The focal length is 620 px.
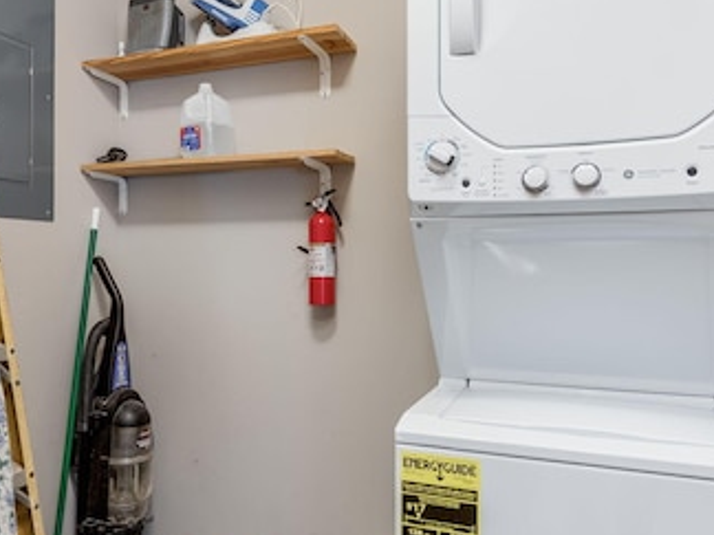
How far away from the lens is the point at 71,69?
2.15 meters

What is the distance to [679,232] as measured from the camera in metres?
1.16

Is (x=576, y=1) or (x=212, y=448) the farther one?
(x=212, y=448)

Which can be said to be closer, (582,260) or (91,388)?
(582,260)

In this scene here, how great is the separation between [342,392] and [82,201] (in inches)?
46.3

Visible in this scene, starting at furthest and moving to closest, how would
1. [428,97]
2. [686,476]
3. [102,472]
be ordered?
[102,472], [428,97], [686,476]

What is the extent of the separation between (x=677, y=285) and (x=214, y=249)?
154 centimetres

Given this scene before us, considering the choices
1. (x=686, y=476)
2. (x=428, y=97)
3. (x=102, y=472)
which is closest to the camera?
(x=686, y=476)

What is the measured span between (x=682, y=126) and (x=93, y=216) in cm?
194

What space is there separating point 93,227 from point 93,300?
278mm

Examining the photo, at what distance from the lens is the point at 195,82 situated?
2279 mm

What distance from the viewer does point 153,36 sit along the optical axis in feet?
7.12

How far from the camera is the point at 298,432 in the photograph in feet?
7.14

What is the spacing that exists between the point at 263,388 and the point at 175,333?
404 mm

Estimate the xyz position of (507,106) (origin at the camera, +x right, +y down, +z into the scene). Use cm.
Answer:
(26, -29, 113)

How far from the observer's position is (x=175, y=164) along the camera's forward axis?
2.04 metres

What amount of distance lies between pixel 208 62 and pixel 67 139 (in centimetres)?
57

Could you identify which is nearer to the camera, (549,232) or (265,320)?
(549,232)

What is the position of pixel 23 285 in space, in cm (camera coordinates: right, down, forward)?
(-110, 6, 194)

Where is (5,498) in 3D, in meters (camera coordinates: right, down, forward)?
(-0.83, 0.54, 1.39)

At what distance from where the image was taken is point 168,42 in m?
2.17

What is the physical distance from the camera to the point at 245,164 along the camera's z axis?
206 cm

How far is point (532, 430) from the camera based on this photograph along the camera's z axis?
3.47 ft
